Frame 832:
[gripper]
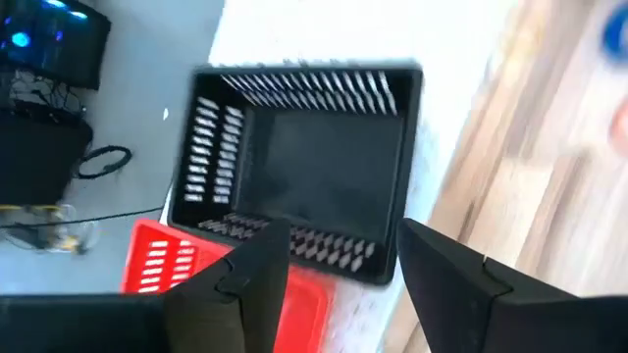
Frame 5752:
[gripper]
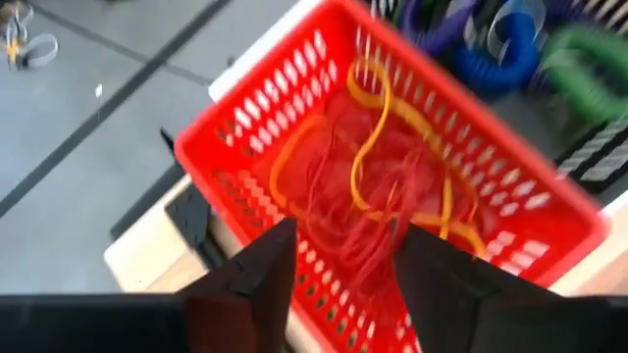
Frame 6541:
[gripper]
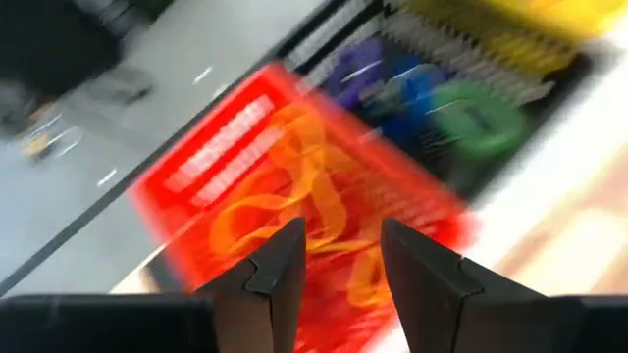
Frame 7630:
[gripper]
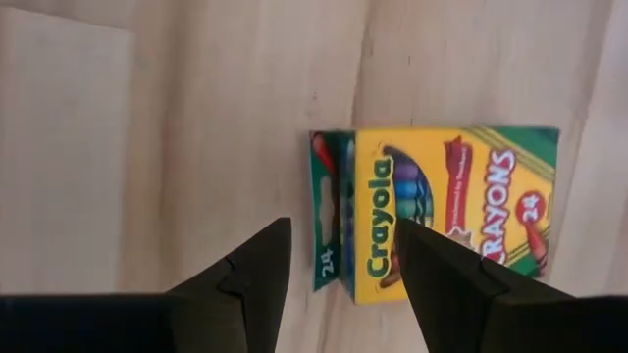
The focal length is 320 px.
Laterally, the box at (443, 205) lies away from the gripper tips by 4.3 cm right.
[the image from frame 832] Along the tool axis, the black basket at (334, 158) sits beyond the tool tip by 12.3 cm.
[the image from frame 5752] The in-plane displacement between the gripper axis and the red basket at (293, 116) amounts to 2.4 cm left and 2.5 cm up.
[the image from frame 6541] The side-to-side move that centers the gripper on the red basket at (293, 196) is 2.5 cm left.
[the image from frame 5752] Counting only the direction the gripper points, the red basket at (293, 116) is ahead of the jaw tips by 9.9 cm.
